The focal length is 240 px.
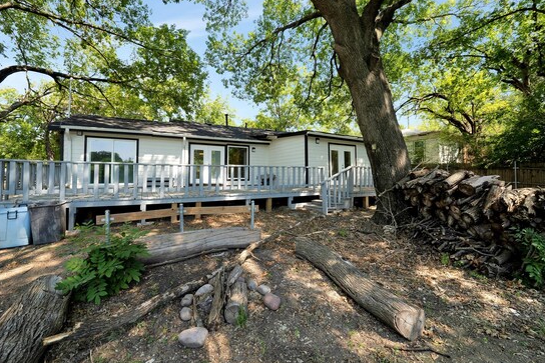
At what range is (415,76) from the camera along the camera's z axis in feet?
52.4

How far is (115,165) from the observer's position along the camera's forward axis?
627 centimetres

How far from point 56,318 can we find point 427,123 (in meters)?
30.6

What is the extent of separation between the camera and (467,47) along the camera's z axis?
935cm

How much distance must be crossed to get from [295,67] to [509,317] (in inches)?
453

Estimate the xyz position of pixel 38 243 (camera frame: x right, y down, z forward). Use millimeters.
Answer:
(-4859, 1276, 4854)

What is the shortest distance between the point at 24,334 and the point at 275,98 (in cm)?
1170

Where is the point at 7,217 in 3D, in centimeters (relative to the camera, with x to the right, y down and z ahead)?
(-522, 70, 455)

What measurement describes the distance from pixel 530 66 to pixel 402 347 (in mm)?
13159

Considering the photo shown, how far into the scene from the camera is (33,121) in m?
18.5

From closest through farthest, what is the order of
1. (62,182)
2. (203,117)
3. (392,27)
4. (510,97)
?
1. (62,182)
2. (392,27)
3. (510,97)
4. (203,117)

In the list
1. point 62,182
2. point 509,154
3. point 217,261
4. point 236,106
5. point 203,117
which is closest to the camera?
point 217,261

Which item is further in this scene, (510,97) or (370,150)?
(510,97)

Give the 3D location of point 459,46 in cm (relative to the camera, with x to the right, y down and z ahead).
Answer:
(712, -520, 922)

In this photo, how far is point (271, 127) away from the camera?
27755 millimetres

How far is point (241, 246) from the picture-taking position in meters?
3.99

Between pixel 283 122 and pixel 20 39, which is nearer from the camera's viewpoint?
pixel 20 39

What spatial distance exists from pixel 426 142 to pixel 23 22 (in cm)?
2664

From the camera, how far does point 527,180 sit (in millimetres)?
12284

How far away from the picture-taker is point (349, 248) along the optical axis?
14.2ft

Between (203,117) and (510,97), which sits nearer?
(510,97)

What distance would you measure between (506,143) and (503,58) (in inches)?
247

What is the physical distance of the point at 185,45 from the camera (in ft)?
34.7
